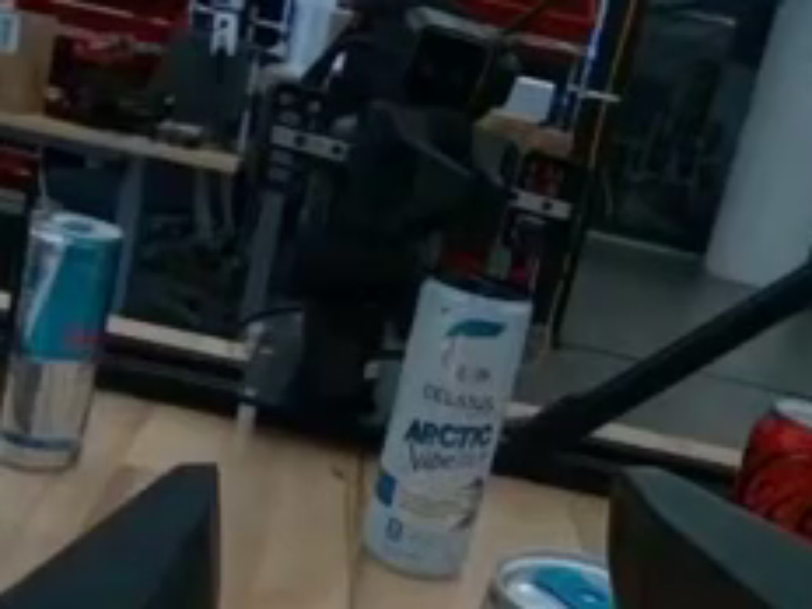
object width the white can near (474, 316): 2 inches
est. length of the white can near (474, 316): 6 inches
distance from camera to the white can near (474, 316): 22 inches
